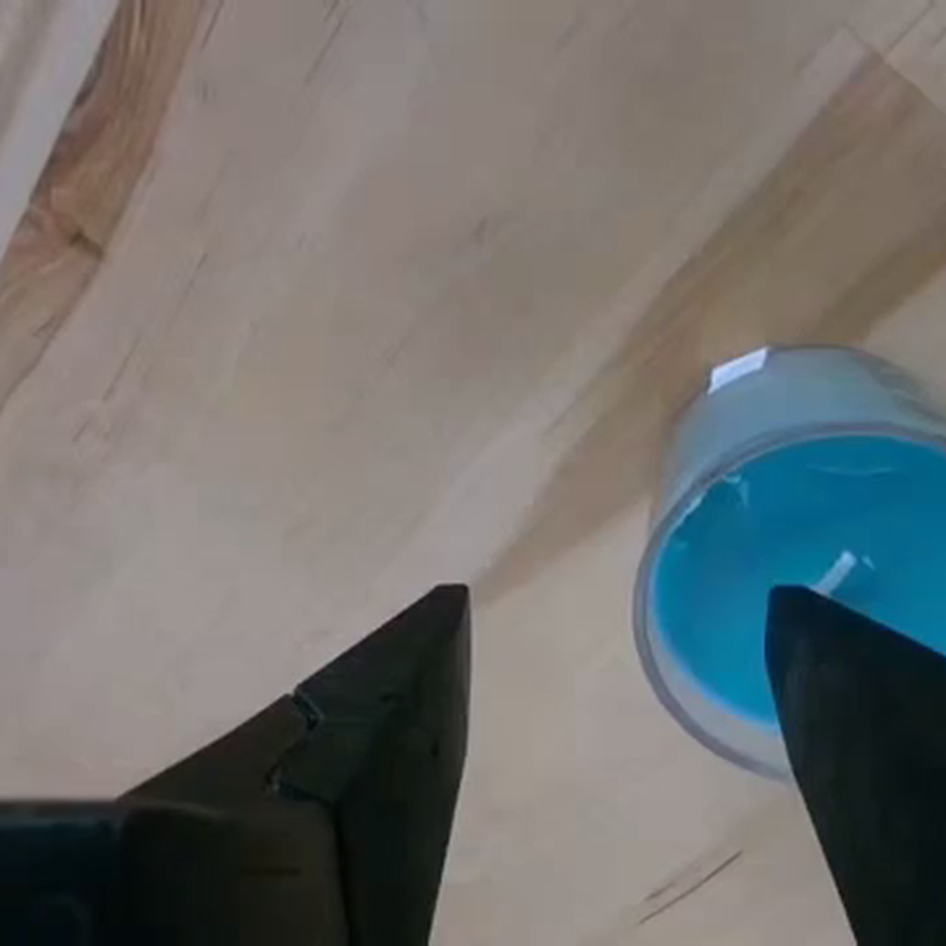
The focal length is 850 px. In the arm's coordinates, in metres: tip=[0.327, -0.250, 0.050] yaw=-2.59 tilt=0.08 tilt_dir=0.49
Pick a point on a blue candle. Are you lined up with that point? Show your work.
Blue candle: at (868, 511)
Where the gripper would land: (617, 505)
Error right in the image ≈ 0.030 m
Error up in the image ≈ 0.017 m
Image right, in the arm's axes = (cos(yaw), sin(yaw)) = (cos(-2.59), sin(-2.59)) = (-0.852, -0.524)
Image up, in the arm's axes = (-sin(yaw), cos(yaw)) = (0.524, -0.852)
Move = error right * image right + error up * image up = 0.030 * (-0.852, -0.524) + 0.017 * (0.524, -0.852) = (-0.017, -0.030) m
Target = tip + move = (0.327, -0.250) + (-0.017, -0.030) = (0.310, -0.280) m
Distance to move = sqrt((-0.017)^2 + (-0.030)^2) = 0.034 m
Lined up (within 0.02 m)? 0.034 >= 0.02, so no
